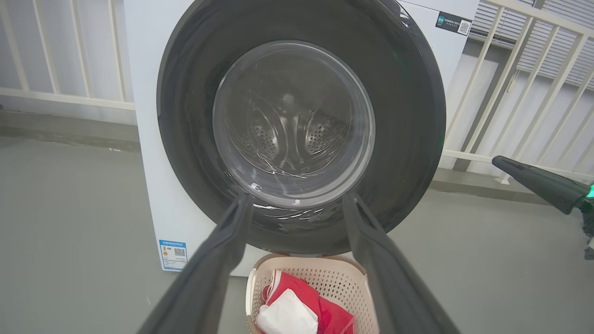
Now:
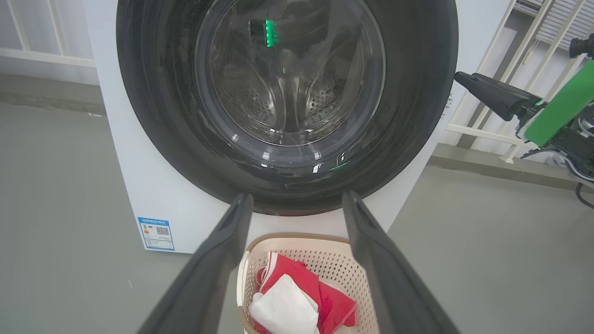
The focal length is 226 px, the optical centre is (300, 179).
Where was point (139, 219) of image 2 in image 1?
[160, 241]
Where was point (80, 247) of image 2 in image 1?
[103, 268]
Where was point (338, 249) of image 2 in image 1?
[338, 267]
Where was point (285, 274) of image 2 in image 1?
[288, 289]
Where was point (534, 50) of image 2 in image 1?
[517, 79]
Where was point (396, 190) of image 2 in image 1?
hidden
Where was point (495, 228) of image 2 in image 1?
[493, 247]
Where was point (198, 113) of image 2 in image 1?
[215, 151]
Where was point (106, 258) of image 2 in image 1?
[127, 278]
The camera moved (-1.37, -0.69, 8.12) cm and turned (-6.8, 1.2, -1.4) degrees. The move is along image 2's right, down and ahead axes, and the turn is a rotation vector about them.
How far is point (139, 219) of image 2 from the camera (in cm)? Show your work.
Match in image 1: (160, 241)
Lens distortion: small
Without the rotation = (160, 241) rotated by (6.8, -1.2, 1.4) degrees = (156, 210)
Shift in x = 156 - 139 = 17 px
Pixels from centre = 156 - 300 = -144 px
Depth = (focal length × move right - pixels from centre × move ahead) / shift = (226 × (-1.37) - (-144) × 8.12) / 17 = (-309.62 - (-1169.28)) / 17 = 859.66 / 17 = 50.6 cm
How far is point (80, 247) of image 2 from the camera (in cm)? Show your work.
Match in image 1: (103, 268)
Lens distortion: too large to triangulate
Estimated depth ≈ 56.8 cm
